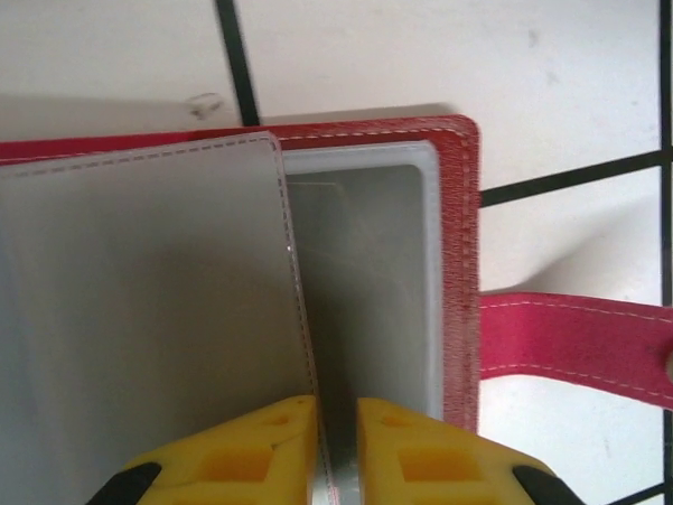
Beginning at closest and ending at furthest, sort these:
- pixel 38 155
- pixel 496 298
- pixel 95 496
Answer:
pixel 95 496 < pixel 38 155 < pixel 496 298

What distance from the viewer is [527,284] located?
0.11 metres

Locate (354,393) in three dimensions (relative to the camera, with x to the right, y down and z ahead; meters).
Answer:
(0.004, 0.031, 0.096)

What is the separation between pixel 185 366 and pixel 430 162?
0.06 meters

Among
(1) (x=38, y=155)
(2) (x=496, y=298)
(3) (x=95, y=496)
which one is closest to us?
(3) (x=95, y=496)

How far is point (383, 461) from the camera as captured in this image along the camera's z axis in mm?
65

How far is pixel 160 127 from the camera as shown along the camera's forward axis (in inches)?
3.25

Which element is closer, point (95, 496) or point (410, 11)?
point (95, 496)

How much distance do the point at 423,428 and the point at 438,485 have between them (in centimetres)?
1.6

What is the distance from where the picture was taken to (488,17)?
0.309 ft

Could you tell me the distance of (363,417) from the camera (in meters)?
0.08

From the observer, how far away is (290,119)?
0.289 ft

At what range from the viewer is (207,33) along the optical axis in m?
0.08

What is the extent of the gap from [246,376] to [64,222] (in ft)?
0.14

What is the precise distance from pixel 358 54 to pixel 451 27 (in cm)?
2.1

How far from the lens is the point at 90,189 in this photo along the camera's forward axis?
7.5 cm

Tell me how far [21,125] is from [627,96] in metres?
0.13

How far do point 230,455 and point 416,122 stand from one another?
0.233ft

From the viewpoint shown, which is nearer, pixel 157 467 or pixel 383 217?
pixel 157 467

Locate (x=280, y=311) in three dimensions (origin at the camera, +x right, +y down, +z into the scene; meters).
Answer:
(-0.011, 0.012, 0.087)

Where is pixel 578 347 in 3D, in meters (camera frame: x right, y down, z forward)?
(0.056, 0.022, 0.103)

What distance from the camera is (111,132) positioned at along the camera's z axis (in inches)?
3.18
